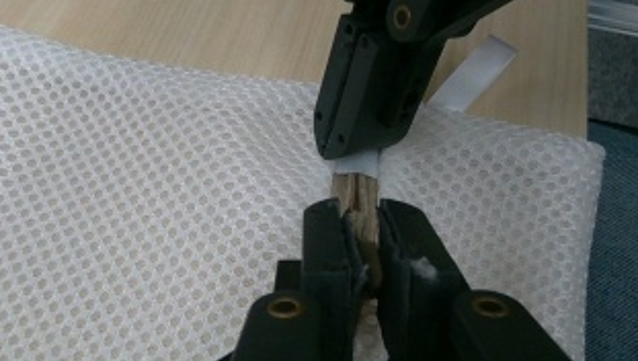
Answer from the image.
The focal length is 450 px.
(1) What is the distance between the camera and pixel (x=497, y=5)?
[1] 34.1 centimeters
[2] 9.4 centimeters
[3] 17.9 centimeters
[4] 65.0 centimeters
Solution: 2
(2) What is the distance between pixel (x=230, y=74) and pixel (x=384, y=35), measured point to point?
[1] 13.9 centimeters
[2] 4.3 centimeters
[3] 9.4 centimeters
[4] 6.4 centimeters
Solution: 4
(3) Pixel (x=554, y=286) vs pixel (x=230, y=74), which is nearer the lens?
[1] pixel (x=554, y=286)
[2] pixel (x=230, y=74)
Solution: 1
